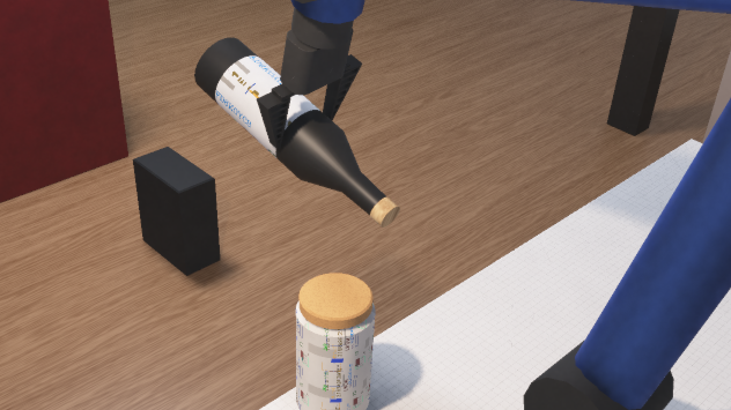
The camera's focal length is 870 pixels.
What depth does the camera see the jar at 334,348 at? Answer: In this image, the depth of the jar at 334,348 is roughly 0.84 m.
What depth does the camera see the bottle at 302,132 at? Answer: In this image, the depth of the bottle at 302,132 is roughly 0.98 m.
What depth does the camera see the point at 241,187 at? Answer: In this image, the depth of the point at 241,187 is roughly 2.80 m.
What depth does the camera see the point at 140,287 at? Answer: In this image, the depth of the point at 140,287 is roughly 2.37 m.
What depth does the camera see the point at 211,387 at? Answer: In this image, the depth of the point at 211,387 is roughly 2.07 m.
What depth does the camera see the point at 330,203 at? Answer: In this image, the depth of the point at 330,203 is roughly 2.75 m.
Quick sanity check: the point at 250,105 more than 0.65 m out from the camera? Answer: Yes
